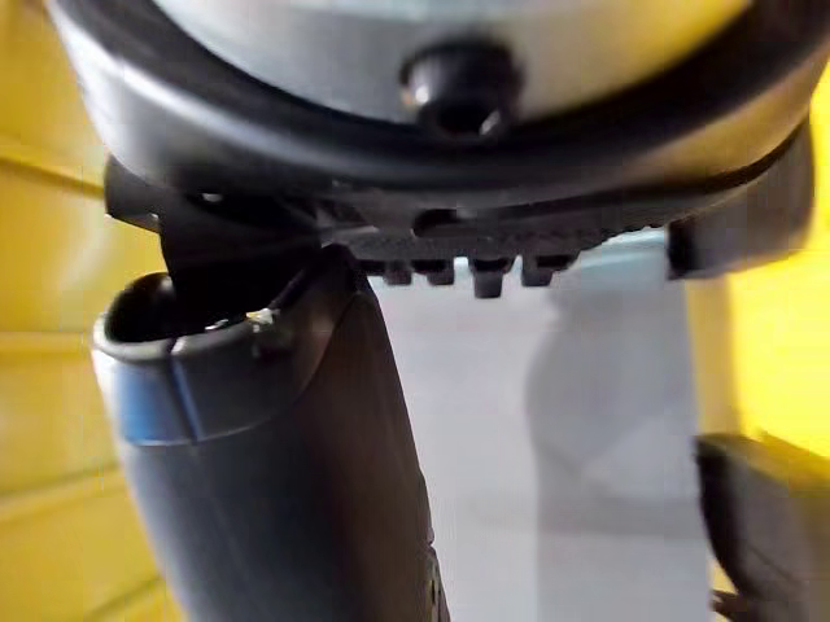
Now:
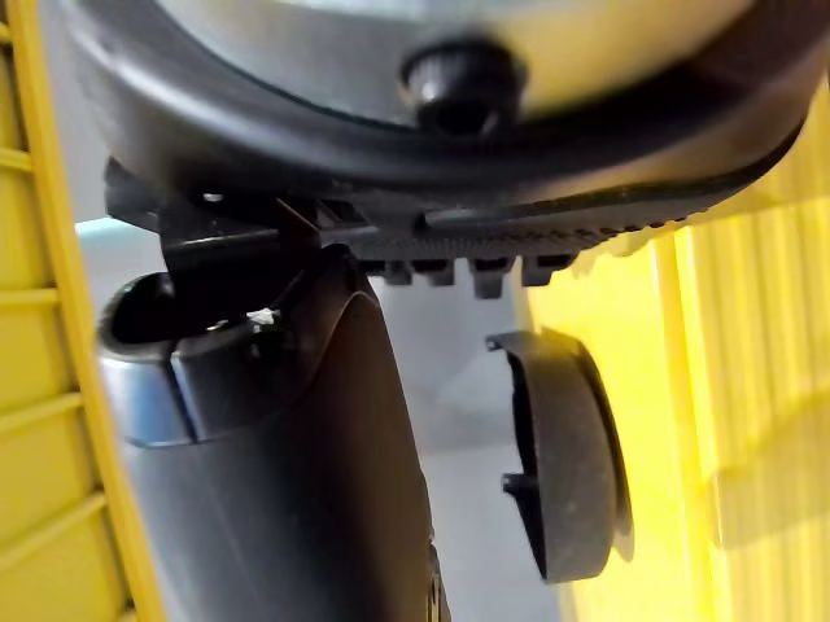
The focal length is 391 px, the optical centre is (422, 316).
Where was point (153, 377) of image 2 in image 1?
moved
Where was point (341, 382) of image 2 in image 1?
on the gripper
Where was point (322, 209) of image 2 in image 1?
on the gripper
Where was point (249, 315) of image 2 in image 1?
on the gripper
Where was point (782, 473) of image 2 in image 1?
out of view
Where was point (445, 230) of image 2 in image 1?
on the gripper
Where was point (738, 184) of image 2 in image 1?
on the gripper
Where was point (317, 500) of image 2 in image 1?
on the gripper
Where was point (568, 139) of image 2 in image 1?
on the gripper
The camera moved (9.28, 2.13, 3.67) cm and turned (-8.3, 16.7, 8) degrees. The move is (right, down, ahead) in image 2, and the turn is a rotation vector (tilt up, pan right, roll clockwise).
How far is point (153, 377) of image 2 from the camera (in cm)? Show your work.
In image 1: it moved, so can't triangulate
Depth by eye ~ 4.8 cm
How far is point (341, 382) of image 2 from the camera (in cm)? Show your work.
In image 1: it moves with the camera, so can't triangulate
Depth by eye ~ 6.3 cm
